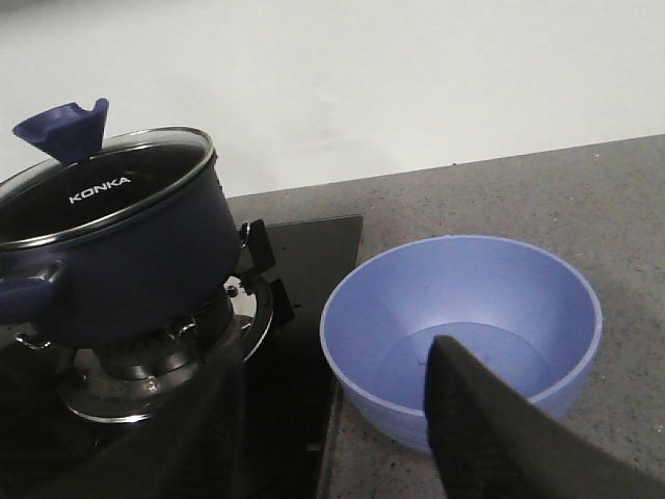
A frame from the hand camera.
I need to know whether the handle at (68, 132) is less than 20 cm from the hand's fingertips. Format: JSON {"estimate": false}
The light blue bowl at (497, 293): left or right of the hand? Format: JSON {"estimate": "right"}
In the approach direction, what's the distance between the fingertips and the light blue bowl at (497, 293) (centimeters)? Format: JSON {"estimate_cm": 21.5}
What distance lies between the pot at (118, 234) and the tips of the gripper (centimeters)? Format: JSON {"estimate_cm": 22.5}
